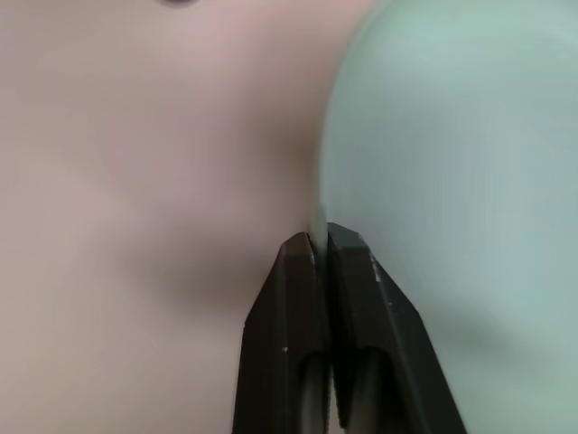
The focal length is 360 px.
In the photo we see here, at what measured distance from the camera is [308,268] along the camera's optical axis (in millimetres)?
72

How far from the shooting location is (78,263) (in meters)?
0.116

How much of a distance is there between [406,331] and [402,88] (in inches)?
3.25

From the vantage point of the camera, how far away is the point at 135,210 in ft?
0.407

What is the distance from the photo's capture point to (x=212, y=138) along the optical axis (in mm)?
136

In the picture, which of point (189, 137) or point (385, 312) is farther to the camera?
point (189, 137)

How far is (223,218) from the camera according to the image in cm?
12.8

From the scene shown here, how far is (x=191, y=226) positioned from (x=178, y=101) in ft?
0.167

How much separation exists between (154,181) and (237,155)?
31 mm

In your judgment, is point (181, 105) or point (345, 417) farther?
point (181, 105)

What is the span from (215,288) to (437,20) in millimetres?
118

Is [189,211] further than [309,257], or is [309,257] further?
[189,211]

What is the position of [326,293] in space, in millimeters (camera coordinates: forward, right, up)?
(79, 9, -17)

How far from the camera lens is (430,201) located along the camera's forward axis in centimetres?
11.3

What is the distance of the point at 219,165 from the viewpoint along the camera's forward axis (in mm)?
133

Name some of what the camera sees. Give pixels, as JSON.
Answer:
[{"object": "green plate", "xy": [470, 162]}]

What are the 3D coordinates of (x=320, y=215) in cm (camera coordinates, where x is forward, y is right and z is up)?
(10.4, 1.0, 0.0)

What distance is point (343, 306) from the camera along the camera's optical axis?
2.62 inches
